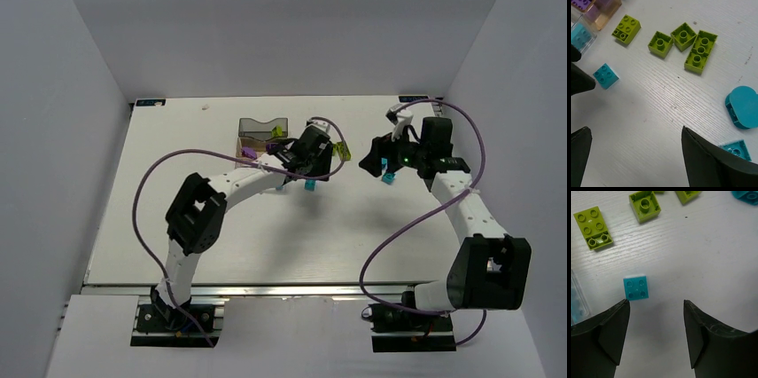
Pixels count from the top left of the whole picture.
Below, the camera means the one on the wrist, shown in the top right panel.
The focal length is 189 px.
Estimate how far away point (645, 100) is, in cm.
33.1
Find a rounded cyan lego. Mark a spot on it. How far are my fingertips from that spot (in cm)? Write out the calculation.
Where the fingertips would meet: pixel (636, 131), depth ≈ 14.9 cm
Rounded cyan lego: pixel (746, 107), depth ≈ 26.8 cm
Ahead = object depth − fingertip depth = 26.8 − 14.9 = 11.9 cm
Right of the fingertips ≈ 15.3 cm
Down from the fingertips ≈ -2.0 cm
Straight-line distance = √(ahead² + right² + down²) = √(11.9² + 15.3² + (-2.0)²) = 19.5 cm
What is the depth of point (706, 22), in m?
0.333
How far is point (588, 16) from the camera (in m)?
0.321
